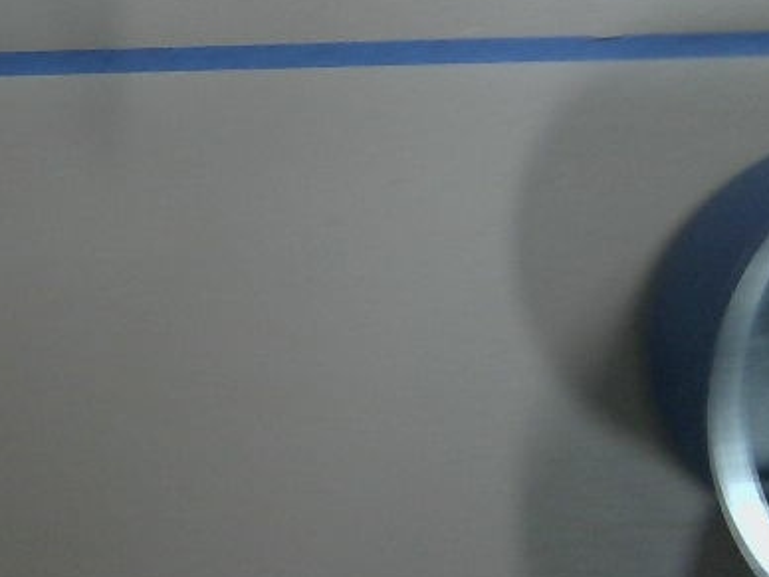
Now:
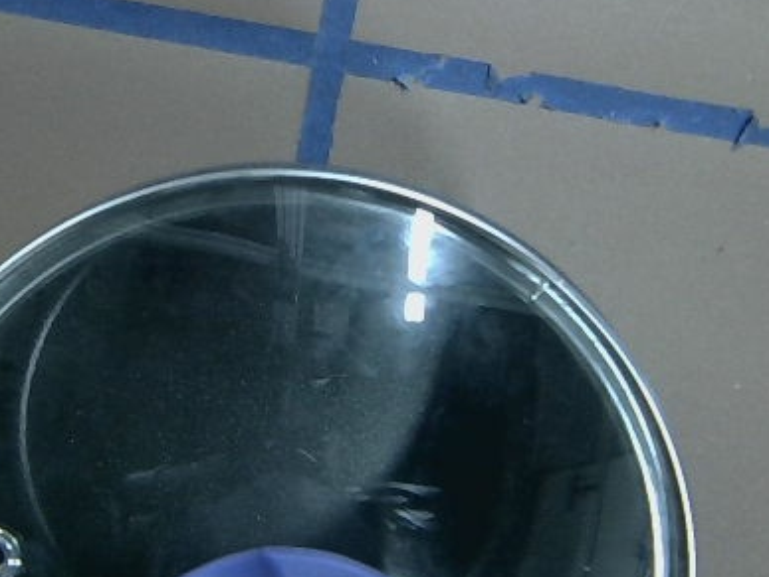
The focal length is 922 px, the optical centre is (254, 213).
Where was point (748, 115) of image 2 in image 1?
out of view
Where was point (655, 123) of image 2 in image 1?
out of view
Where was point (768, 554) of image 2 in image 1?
out of view
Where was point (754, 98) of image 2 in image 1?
out of view
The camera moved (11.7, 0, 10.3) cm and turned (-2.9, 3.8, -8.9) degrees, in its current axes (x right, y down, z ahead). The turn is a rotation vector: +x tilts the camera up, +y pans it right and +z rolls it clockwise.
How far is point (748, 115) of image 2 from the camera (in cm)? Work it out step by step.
In image 1: out of view, so can't triangulate
Estimated depth ≈ 27.5 cm
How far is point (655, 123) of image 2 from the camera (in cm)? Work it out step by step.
In image 1: out of view, so can't triangulate
Estimated depth ≈ 27.6 cm
